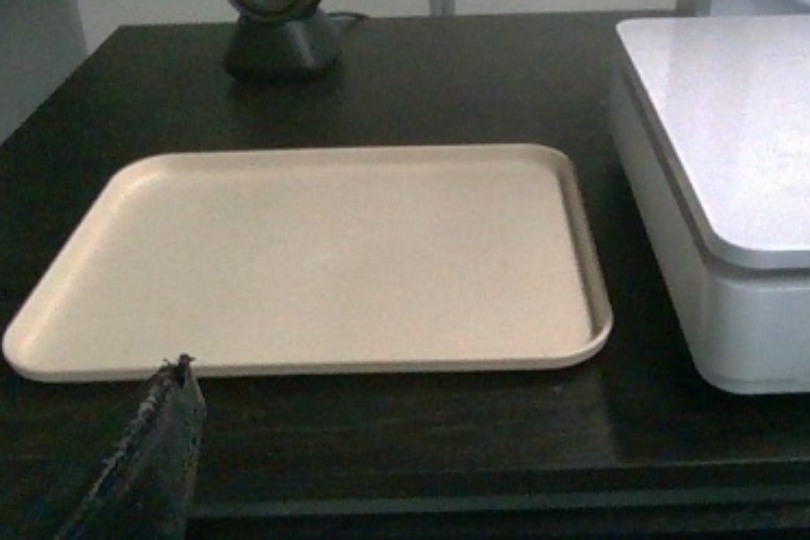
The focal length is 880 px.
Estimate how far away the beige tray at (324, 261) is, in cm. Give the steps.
Real size ≈ 30.5 cm
Edge pixels: (49, 268), (595, 255)
Size in the image = √((595 - 49)² + (268 - 255)²) = 546 px
Depth = focal length · real size / size in the image = 880 · 30.5 / 546 = 49.2 cm
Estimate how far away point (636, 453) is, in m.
0.376
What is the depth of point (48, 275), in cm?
48.2
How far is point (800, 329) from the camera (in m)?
0.365
